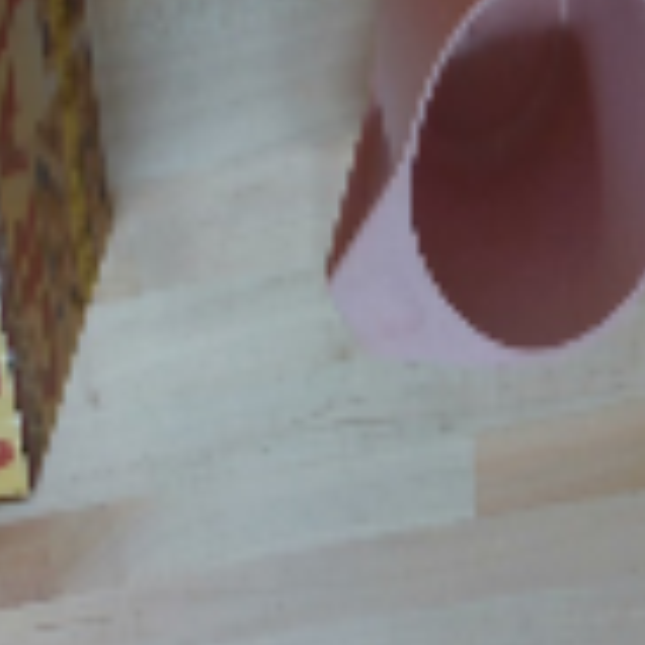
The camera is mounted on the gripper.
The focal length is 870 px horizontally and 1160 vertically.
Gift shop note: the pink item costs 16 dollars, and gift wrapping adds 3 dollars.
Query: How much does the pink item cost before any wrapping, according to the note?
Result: 16 dollars
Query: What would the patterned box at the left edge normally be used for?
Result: A box like that is normally used to hold or package things.
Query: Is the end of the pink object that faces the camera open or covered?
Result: It is open, so you can see into its dark reddish interior.
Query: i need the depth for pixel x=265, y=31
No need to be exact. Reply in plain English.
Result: About 301 mm from the camera.
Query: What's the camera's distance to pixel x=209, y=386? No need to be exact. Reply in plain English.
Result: Roughly 348 mm.
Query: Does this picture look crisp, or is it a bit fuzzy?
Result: It is fuzzy, with soft, blurry detail throughout.
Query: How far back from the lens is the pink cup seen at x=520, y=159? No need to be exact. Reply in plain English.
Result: About 305 mm.
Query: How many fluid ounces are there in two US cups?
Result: Two US cups hold 16 US fluid ounces.
